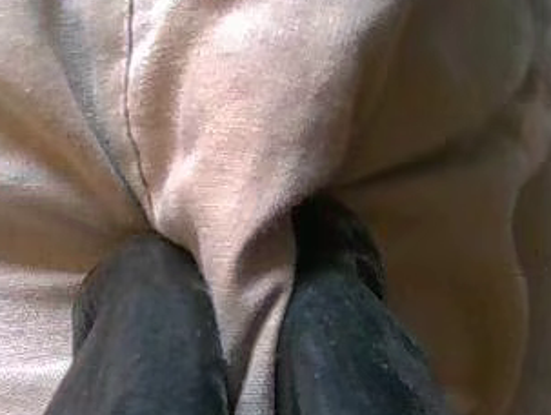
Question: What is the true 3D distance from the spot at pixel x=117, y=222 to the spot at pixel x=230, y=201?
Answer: around 2.3 cm

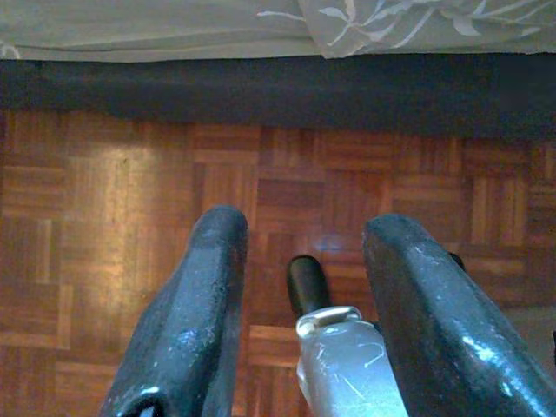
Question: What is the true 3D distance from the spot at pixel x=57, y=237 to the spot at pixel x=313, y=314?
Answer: around 60.2 cm

